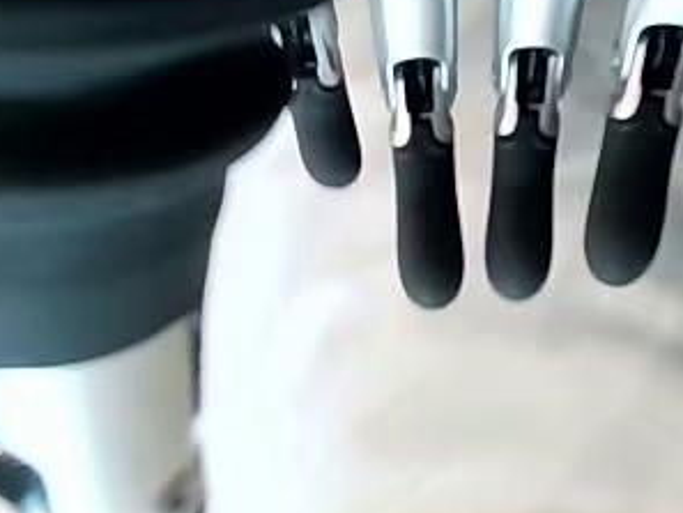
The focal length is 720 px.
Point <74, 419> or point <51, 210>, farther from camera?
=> point <74, 419>
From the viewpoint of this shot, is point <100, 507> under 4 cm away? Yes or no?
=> no
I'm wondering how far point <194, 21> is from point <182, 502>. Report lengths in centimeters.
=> 8 cm
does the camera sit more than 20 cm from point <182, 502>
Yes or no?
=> no
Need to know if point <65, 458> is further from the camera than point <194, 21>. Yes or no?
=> yes
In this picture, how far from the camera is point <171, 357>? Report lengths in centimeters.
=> 9 cm
